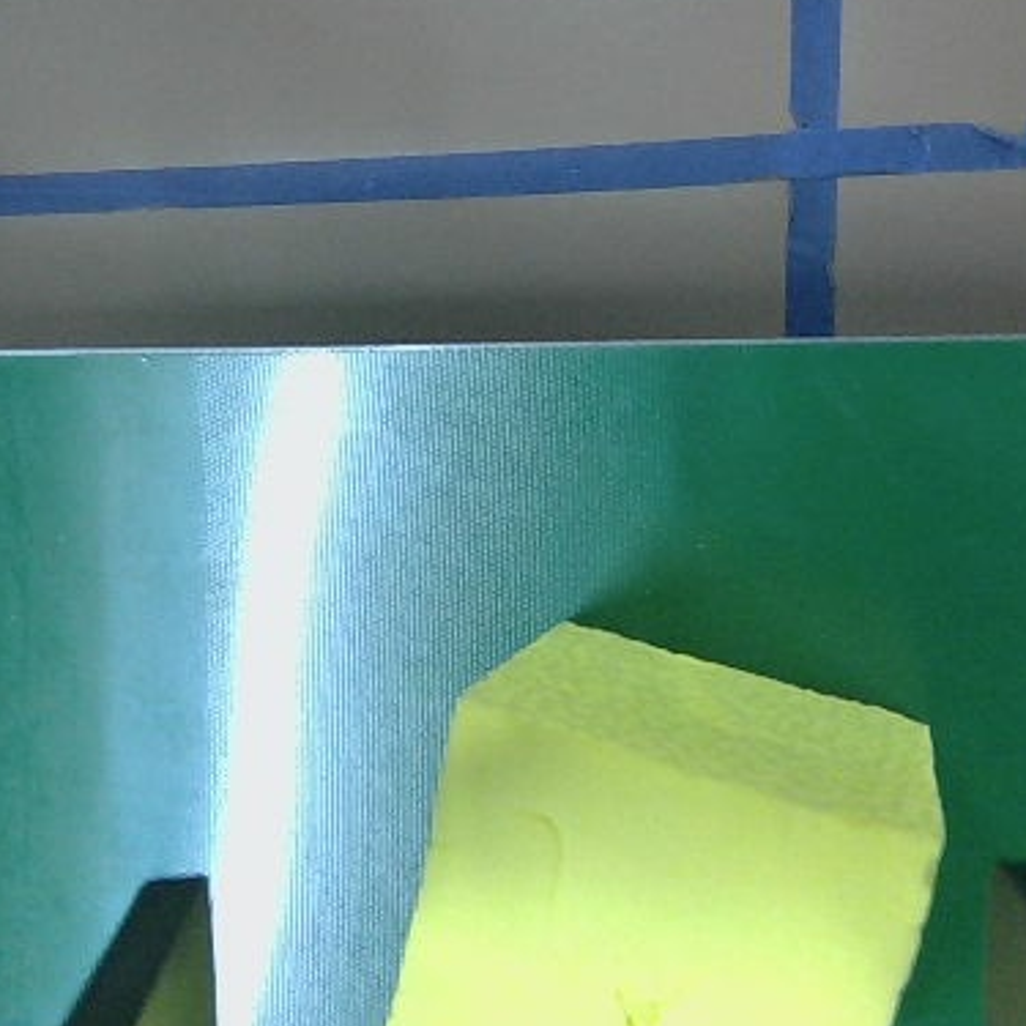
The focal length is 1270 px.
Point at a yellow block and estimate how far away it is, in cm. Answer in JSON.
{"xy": [685, 857], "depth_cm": 15.7}
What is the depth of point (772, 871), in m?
0.154
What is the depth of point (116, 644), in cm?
23.8
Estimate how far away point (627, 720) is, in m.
0.171
